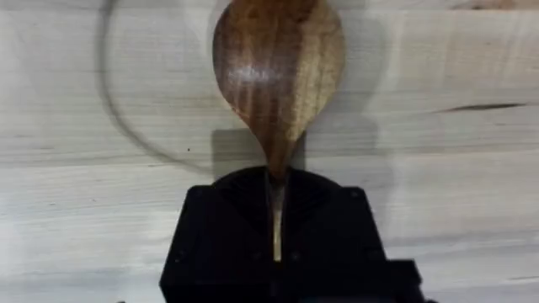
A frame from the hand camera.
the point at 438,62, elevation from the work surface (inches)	0.0
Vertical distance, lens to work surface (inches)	7.1
